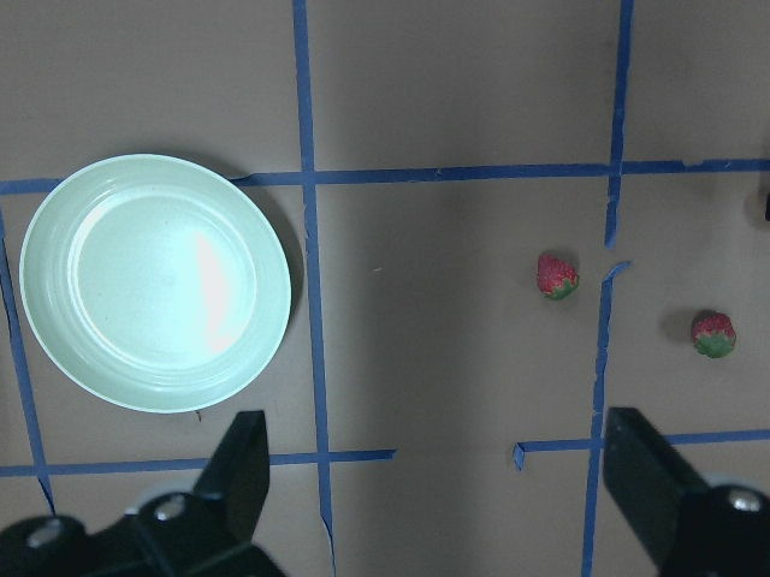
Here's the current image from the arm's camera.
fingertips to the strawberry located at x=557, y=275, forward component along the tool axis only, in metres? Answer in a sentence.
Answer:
The forward distance from the fingertips along the approach axis to the strawberry located at x=557, y=275 is 0.27 metres.
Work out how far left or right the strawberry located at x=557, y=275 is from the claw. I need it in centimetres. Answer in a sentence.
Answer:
The off-center distance of the strawberry located at x=557, y=275 from the gripper centerline is 11 centimetres to the right.
